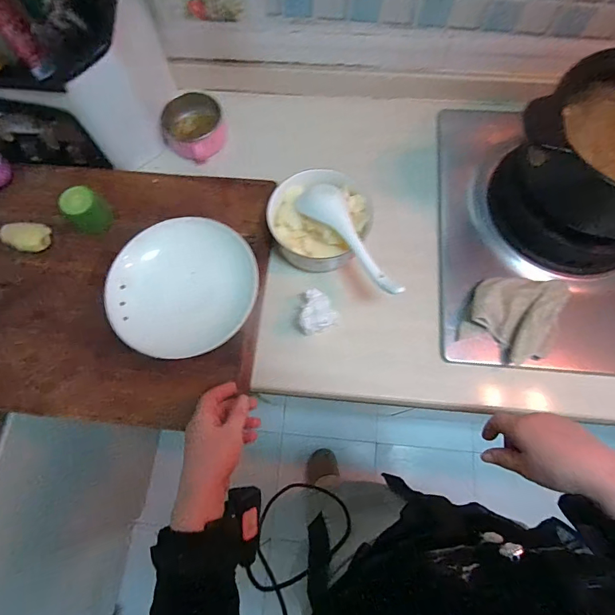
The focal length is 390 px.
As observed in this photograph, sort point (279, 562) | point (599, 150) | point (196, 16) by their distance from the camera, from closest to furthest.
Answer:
1. point (599, 150)
2. point (196, 16)
3. point (279, 562)

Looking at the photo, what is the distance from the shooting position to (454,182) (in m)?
0.632

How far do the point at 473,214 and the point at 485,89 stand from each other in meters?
0.256

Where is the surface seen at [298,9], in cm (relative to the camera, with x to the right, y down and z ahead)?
(-1.3, -45.1, 59.4)

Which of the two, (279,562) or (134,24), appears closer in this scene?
(134,24)

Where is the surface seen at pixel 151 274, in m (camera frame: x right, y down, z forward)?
(-0.212, -0.045, 0.533)

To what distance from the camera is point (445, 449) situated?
1154 millimetres

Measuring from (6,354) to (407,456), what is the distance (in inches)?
41.52

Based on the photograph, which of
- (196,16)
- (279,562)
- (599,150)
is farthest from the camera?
(279,562)

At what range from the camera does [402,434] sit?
1206 millimetres

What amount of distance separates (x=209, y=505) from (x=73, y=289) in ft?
1.273

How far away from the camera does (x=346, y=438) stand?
1253 millimetres

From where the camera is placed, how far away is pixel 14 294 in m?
0.579

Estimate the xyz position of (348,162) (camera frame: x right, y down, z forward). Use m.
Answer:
(0.074, -0.261, 0.706)

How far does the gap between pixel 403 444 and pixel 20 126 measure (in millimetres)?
1173

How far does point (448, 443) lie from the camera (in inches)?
45.24

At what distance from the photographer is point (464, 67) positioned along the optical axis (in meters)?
0.655

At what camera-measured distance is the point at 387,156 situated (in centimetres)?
69.5

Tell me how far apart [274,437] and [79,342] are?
797mm

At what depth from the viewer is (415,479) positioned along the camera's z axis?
1194mm

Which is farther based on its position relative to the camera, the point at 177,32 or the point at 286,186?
the point at 177,32

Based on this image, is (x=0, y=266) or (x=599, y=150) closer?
(x=599, y=150)

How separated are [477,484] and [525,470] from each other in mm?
822
